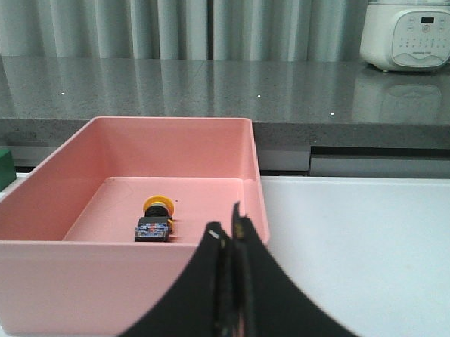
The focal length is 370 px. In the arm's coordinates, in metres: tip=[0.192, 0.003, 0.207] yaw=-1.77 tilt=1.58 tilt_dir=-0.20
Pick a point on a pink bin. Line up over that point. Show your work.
Pink bin: at (120, 270)
Spot straight below the gripper: below the image
Error right in the image ≈ -0.087 m
Error up in the image ≈ 0.142 m
Image right, in the arm's axes = (cos(yaw), sin(yaw)) = (cos(-1.77), sin(-1.77)) = (-0.198, -0.980)
Image up, in the arm's axes = (-sin(yaw), cos(yaw)) = (0.980, -0.198)
Move = error right * image right + error up * image up = -0.087 * (-0.198, -0.980) + 0.142 * (0.980, -0.198) = (0.156, 0.057) m
Goal = tip + move = (0.192, 0.003) + (0.156, 0.057) = (0.348, 0.060) m
Distance to move = sqrt(0.156^2 + 0.057^2) = 0.166 m
Lined up before the move (within 0.02 m)? 0.166 >= 0.02, so no
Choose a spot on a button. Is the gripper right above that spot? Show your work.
Button: at (156, 219)
Spot straight below the gripper: below the image
Error right in the image ≈ -0.086 m
Error up in the image ≈ 0.276 m
Image right, in the arm's axes = (cos(yaw), sin(yaw)) = (cos(-1.77), sin(-1.77)) = (-0.198, -0.980)
Image up, in the arm's axes = (-sin(yaw), cos(yaw)) = (0.980, -0.198)
Move = error right * image right + error up * image up = -0.086 * (-0.198, -0.980) + 0.276 * (0.980, -0.198) = (0.288, 0.030) m
Goal = tip + move = (0.192, 0.003) + (0.288, 0.030) = (0.480, 0.033) m
Distance to move = sqrt(0.288^2 + 0.030^2) = 0.290 m
Lined up (within 0.02 m)? 0.290 >= 0.02, so no
